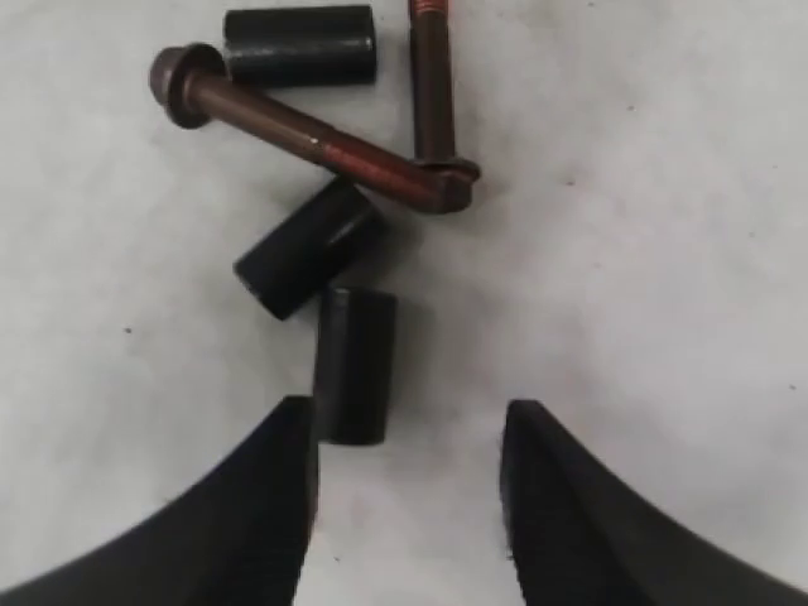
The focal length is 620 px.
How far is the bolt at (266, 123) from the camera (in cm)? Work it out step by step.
Actual size ≈ 7.5 cm
Endpoints: (153, 64), (437, 212)
Size in pixels = √((437 - 153)² + (212 - 64)²) = 320 px
Depth = focal length × actual size / size in pixels = 620 × 7.5 / 320 = 14.5 cm
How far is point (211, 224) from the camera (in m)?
0.157
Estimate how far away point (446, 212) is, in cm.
14.3
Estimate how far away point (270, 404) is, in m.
0.154
